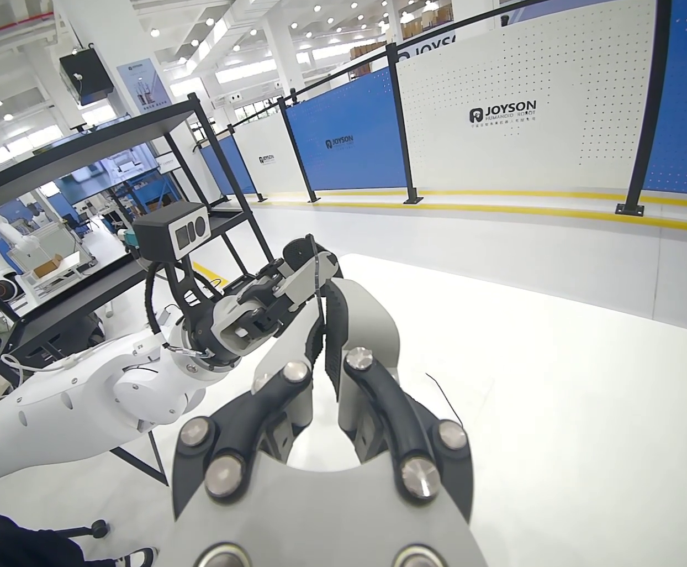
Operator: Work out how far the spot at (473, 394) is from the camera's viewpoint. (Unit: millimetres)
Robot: about 352 mm
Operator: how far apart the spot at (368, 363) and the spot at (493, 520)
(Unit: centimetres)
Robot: about 28.7 cm
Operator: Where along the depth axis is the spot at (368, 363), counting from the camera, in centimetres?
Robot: about 8.9 cm
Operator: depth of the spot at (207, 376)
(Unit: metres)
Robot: about 0.252 m
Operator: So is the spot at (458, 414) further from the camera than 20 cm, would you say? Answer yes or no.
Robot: yes
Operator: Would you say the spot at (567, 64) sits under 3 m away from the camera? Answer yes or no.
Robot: yes
